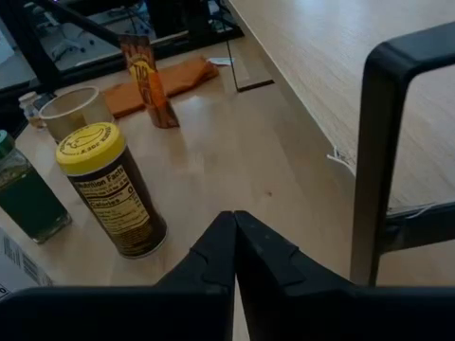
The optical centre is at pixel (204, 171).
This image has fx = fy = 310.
(1) Write the position of the yellow-lidded jar relative to the camera as x, y, z, in centimetres, using the axes x right, y down, z forward.
Solution: (-7.5, -0.8, 20.5)
